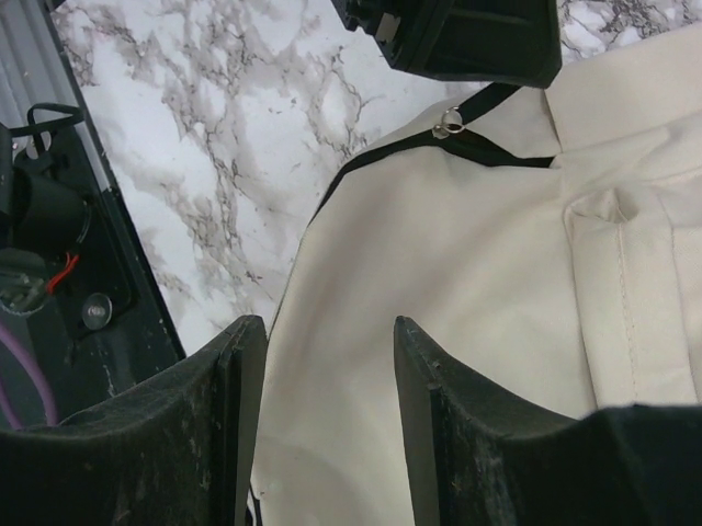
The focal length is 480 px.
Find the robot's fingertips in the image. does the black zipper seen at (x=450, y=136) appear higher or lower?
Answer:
higher
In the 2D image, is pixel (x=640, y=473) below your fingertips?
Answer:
yes
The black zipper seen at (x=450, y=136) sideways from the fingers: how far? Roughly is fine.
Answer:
6 cm to the right
